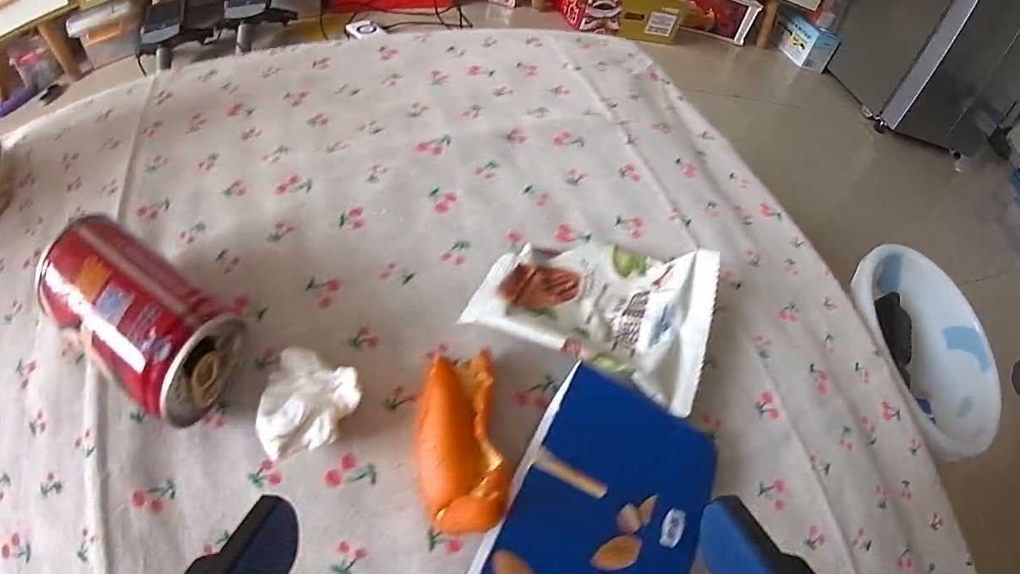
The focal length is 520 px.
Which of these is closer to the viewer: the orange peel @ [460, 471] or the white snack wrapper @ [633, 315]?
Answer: The orange peel
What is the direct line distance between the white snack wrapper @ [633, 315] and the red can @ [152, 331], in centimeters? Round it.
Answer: 19 centimetres
